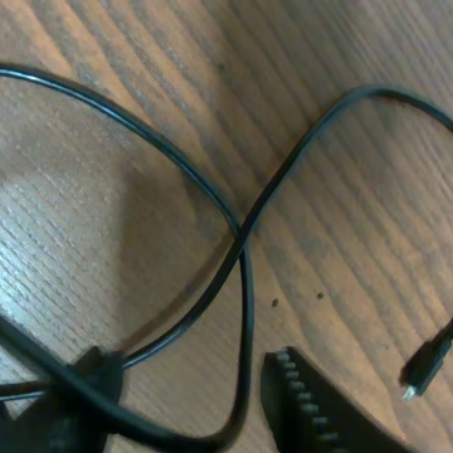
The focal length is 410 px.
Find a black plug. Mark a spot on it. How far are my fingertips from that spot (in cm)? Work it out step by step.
Where the fingertips would meet: at (189, 372), depth ~ 9.5 cm
Black plug: at (423, 365), depth ~ 19.9 cm
Ahead = object depth - fingertip depth = 19.9 - 9.5 = 10.4 cm
Right of the fingertips ~ 11.4 cm
Down from the fingertips ~ 3.4 cm
Total distance = sqrt(ahead**2 + right**2 + down**2) = sqrt(10.4**2 + 11.4**2 + 3.4**2) = 15.8 cm
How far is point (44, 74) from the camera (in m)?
0.14
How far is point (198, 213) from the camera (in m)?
0.17
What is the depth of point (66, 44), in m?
0.15
